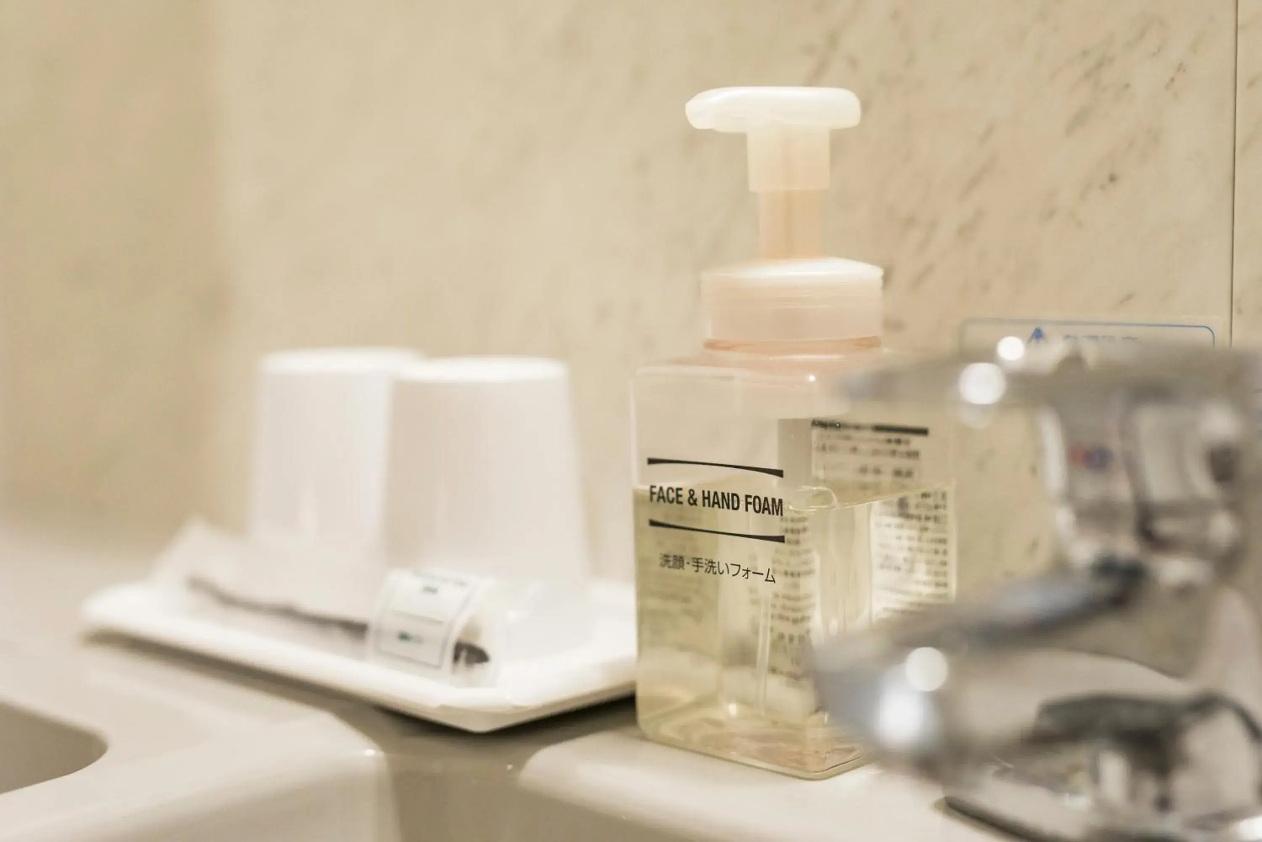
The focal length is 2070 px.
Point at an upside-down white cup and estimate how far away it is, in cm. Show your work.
Location: (323, 472)
Endpoints: (318, 611), (328, 349)
Apparent size = sqrt((328 - 318)^2 + (611 - 349)^2) = 262 px
Real size ≈ 8.3 cm
Depth = focal length * real size / apparent size = 2070 * 8.3 / 262 = 65.6 cm
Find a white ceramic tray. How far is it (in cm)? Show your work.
Location: (383, 680)
Endpoints: (87, 624), (632, 684)
Apparent size = sqrt((632 - 87)^2 + (684 - 624)^2) = 548 px
Real size ≈ 15.1 cm
Depth = focal length * real size / apparent size = 2070 * 15.1 / 548 = 57.0 cm
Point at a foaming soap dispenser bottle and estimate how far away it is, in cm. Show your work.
Location: (774, 471)
Endpoints: (759, 764), (799, 92)
Apparent size = sqrt((799 - 759)^2 + (764 - 92)^2) = 673 px
Real size ≈ 16.6 cm
Depth = focal length * real size / apparent size = 2070 * 16.6 / 673 = 51.1 cm
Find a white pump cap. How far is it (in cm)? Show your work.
Location: (786, 221)
Endpoints: (774, 87), (802, 340)
Apparent size = sqrt((802 - 774)^2 + (340 - 87)^2) = 255 px
Real size ≈ 6.2 cm
Depth = focal length * real size / apparent size = 2070 * 6.2 / 255 = 50.3 cm
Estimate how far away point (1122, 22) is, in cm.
52.0
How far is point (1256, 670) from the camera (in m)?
0.427
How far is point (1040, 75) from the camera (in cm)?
53.6
